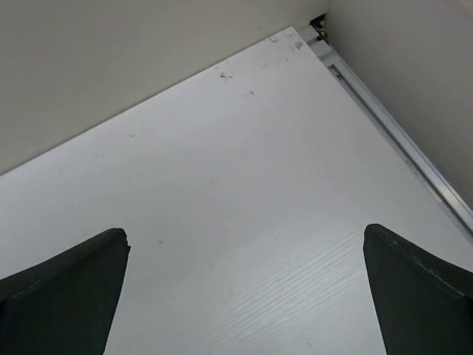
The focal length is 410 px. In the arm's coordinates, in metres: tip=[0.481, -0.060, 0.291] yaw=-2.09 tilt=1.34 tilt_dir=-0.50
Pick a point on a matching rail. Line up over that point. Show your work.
Matching rail: pixel (413, 153)
Going straight down, the gripper lands at: (283, 328)
Error right in the image ≈ 0.151 m
Error up in the image ≈ 0.181 m
Image right, in the arm's axes = (cos(yaw), sin(yaw)) = (cos(-2.09), sin(-2.09)) = (-0.496, -0.868)
Image up, in the arm's axes = (-sin(yaw), cos(yaw)) = (0.868, -0.496)
Move = error right × image right + error up × image up = 0.151 × (-0.496, -0.868) + 0.181 × (0.868, -0.496) = (0.082, -0.221) m
Goal = tip + move = (0.481, -0.060) + (0.082, -0.221) = (0.563, -0.281) m
Length of the move = √(0.082² + (-0.221)²) = 0.236 m
Lined up to begin with (within 0.02 m)? 0.236 ≥ 0.02, so no
